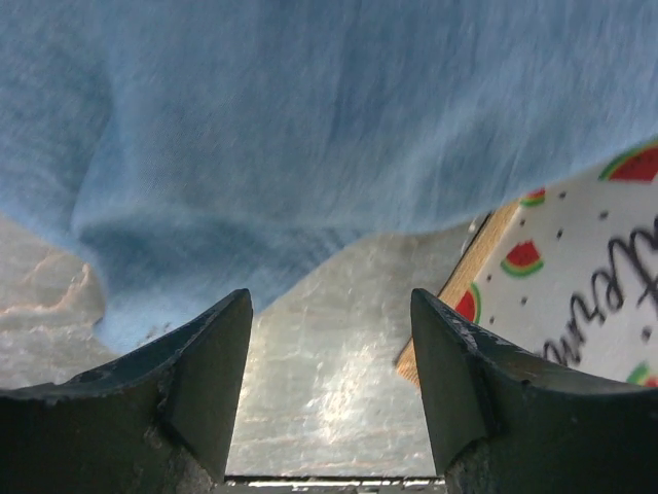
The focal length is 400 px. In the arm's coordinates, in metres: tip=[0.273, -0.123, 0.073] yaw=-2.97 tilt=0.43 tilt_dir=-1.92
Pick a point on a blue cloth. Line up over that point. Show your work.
Blue cloth: at (204, 146)
Where the gripper would land: (302, 227)
Offset right in the image ≈ -0.037 m
Offset up in the image ≈ 0.058 m
Image right, in the arm's axes = (cos(yaw), sin(yaw)) = (cos(-2.97), sin(-2.97)) = (-0.985, -0.171)
Image up, in the arm's axes = (-sin(yaw), cos(yaw)) = (0.171, -0.985)
Move = offset right * image right + offset up * image up = -0.037 * (-0.985, -0.171) + 0.058 * (0.171, -0.985) = (0.046, -0.051) m
Goal = tip + move = (0.273, -0.123) + (0.046, -0.051) = (0.319, -0.174) m
Length of the move = sqrt(0.046^2 + (-0.051)^2) = 0.069 m
Lined up before moving (within 0.02 m)? 0.069 >= 0.02, so no
